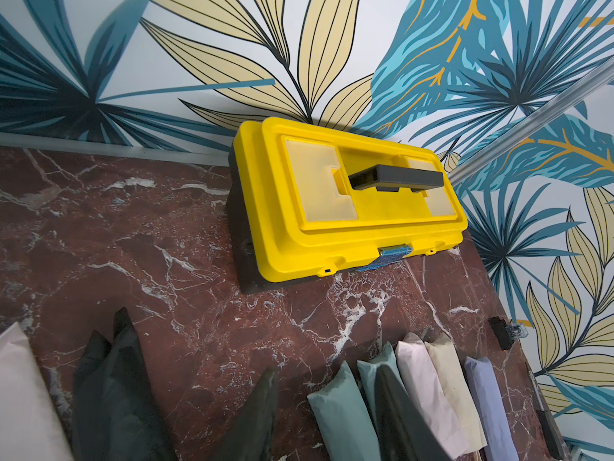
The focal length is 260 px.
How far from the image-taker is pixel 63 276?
0.302 meters

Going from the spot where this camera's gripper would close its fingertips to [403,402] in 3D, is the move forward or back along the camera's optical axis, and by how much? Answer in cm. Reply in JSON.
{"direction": "back", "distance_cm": 2.2}

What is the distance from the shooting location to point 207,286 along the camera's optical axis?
0.361m

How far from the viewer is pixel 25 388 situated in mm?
247

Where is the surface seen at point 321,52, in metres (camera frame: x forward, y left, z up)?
(0.357, -0.022, 0.231)

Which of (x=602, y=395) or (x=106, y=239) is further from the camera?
(x=602, y=395)

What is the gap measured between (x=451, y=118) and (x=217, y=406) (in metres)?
0.668

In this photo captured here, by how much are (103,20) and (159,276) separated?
10.21 inches

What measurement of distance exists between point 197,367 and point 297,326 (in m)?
0.140

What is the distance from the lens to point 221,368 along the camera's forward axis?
330mm

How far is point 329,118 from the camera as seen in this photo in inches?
18.48

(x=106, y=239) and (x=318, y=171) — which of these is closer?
(x=318, y=171)

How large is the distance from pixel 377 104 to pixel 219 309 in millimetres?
419

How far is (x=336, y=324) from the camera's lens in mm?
426

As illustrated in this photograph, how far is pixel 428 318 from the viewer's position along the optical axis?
531 mm

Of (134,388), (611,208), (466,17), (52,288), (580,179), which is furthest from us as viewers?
(580,179)

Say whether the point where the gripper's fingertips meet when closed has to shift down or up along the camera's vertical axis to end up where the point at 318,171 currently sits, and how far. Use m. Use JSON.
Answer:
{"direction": "up", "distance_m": 0.113}

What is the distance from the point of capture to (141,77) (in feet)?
1.073

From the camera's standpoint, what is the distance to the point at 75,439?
243 millimetres

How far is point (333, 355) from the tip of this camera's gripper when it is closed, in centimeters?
33.7

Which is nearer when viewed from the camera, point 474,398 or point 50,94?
point 50,94

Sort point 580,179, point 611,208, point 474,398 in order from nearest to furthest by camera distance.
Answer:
point 474,398 < point 611,208 < point 580,179

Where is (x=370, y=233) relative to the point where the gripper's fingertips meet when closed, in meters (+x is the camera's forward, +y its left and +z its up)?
(0.193, -0.065, 0.047)

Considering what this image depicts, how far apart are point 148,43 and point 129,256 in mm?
230

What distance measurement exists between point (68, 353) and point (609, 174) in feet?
3.248

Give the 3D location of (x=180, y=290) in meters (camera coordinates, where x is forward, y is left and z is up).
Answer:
(0.345, 0.160, -0.072)

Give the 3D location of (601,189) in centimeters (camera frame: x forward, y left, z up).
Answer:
(54.0, -68.4, 9.0)
